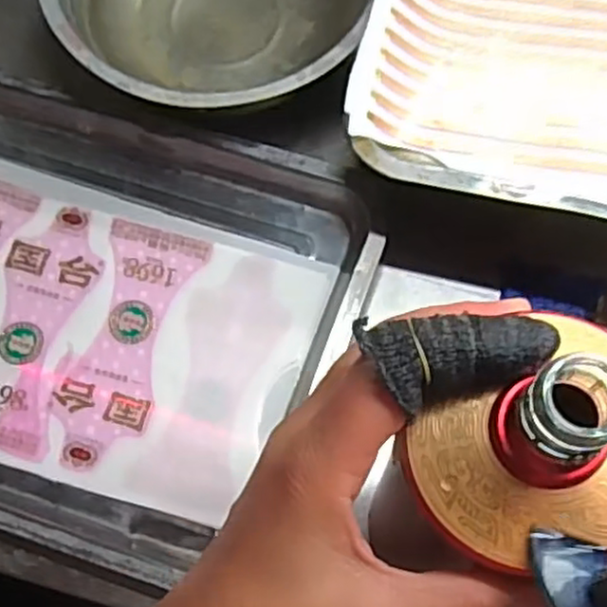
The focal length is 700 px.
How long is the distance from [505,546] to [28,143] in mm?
390

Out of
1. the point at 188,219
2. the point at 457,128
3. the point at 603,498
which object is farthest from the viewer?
the point at 188,219

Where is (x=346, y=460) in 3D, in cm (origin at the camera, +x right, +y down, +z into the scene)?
(1.2, 4.6, 19.5)

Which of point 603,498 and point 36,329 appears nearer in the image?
point 603,498

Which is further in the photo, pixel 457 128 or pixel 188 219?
pixel 188 219

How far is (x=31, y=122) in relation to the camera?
0.47 m

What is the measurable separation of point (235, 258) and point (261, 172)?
5.6 cm

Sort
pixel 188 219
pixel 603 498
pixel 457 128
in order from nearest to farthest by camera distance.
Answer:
pixel 603 498 < pixel 457 128 < pixel 188 219

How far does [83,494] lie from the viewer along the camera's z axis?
36.7 centimetres

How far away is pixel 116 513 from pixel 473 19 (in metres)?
0.34

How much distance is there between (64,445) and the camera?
1.249ft

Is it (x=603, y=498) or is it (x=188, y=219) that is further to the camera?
(x=188, y=219)

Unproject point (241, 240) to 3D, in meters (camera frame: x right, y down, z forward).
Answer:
(-0.037, -0.031, 0.432)

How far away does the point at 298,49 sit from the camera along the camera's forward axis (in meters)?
0.49

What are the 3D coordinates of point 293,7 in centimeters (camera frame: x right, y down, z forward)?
(-0.6, -17.8, 50.1)

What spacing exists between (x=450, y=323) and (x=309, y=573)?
83 millimetres

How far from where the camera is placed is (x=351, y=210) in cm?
42.4

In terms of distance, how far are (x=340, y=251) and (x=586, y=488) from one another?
0.26m

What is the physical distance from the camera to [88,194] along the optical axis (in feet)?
1.47

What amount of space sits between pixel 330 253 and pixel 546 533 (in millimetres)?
261

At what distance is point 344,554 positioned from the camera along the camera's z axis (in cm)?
19.5

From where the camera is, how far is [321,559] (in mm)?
194

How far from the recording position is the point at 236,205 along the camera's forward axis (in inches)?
17.50
